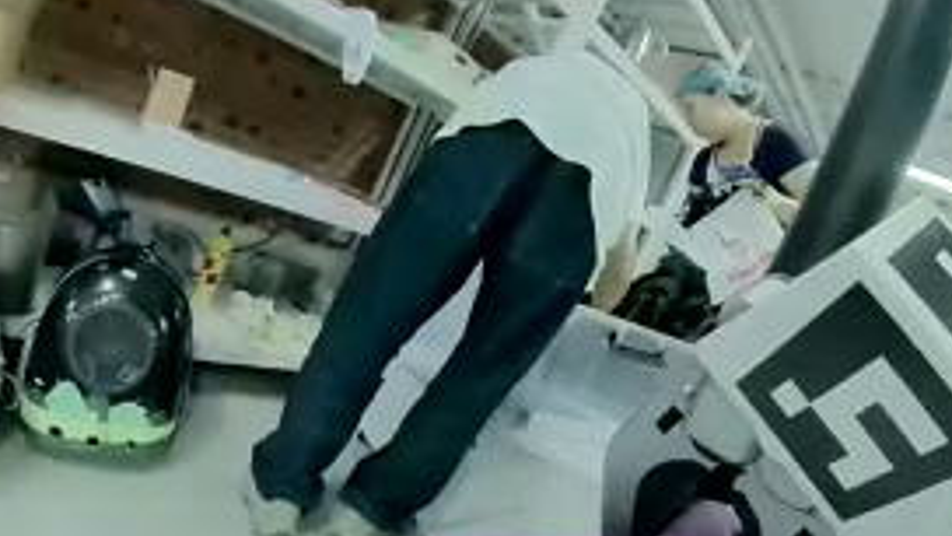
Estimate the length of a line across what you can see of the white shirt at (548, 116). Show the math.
Physical size: about 32.7 cm
Edge pixels: (491, 74), (646, 189)
Apparent size = sqrt((646 - 491)^2 + (189 - 74)^2) = 193 px
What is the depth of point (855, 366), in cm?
11.3
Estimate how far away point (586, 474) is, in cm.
99.2
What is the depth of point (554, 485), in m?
1.046
